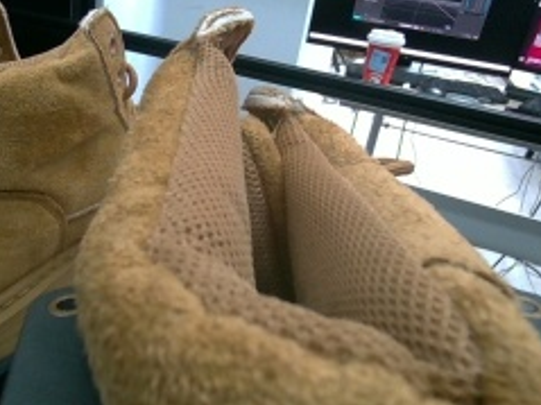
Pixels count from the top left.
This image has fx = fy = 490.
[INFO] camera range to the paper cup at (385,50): 1.2 meters
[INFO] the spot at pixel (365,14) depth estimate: 1.5 meters
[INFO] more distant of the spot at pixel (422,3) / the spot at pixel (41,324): the spot at pixel (422,3)
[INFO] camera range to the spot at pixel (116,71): 0.2 meters
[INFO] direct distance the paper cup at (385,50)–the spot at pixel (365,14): 0.3 meters
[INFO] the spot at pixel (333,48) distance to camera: 1.5 meters
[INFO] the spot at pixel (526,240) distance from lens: 1.6 meters
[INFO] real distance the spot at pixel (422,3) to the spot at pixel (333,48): 0.3 meters
